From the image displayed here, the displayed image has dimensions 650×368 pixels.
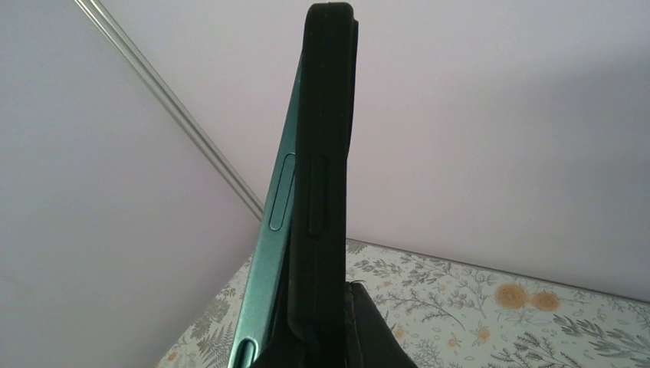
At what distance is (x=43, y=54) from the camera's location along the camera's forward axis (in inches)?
24.13

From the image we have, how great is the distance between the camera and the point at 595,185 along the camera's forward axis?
1.033 ft

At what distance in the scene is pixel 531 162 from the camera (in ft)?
1.108

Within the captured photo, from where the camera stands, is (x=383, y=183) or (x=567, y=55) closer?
(x=567, y=55)

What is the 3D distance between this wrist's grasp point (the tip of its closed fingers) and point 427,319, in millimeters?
444

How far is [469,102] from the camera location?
333 mm

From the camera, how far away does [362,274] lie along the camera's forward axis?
61.4 centimetres

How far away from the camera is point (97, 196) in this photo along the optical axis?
0.680 m

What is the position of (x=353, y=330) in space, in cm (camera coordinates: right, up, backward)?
(0.6, -2.9, -6.6)

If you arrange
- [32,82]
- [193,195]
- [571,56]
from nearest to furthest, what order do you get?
[571,56]
[32,82]
[193,195]

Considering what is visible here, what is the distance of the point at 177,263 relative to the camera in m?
0.790

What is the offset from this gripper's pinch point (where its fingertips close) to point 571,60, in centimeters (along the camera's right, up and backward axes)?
(19.2, 13.4, -16.2)

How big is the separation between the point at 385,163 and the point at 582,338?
311 millimetres

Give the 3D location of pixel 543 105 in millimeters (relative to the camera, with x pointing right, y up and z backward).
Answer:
(195, 73, -293)

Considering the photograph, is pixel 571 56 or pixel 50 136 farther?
pixel 50 136

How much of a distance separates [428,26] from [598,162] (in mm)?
200

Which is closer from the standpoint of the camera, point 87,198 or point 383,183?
point 383,183

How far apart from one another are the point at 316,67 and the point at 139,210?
2.564ft

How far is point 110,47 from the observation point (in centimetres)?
68.3

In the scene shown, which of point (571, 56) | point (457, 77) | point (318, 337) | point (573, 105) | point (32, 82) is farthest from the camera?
point (32, 82)

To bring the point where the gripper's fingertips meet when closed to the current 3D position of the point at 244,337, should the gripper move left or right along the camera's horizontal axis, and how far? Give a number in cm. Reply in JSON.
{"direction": "left", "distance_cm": 1.9}

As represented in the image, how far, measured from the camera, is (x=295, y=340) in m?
0.065

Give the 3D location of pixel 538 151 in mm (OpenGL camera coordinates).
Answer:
(211, 35, -326)

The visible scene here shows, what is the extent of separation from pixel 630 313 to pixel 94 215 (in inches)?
34.79

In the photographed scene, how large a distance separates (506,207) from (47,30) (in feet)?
2.757

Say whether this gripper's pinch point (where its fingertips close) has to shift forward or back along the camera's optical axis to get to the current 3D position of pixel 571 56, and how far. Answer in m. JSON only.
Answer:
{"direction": "forward", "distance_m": 0.160}

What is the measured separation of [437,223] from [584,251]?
0.596 ft
